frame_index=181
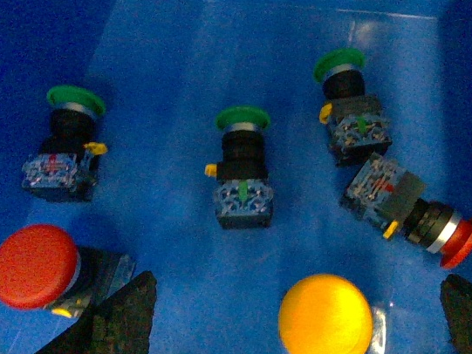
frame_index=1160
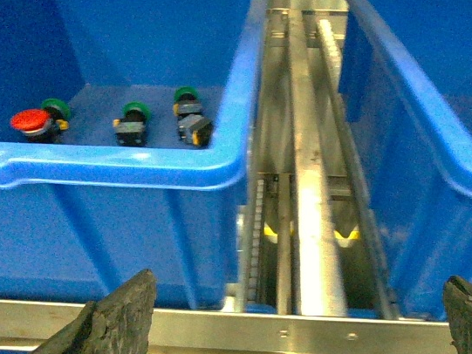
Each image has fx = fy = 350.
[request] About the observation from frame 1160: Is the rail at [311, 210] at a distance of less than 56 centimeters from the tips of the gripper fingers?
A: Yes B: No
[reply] A
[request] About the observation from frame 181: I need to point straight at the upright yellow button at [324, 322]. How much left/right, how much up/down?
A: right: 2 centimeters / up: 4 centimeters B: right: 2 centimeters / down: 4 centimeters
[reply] B
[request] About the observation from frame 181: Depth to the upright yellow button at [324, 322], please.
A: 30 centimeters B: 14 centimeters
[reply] B
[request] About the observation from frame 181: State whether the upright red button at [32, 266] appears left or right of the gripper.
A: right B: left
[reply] B
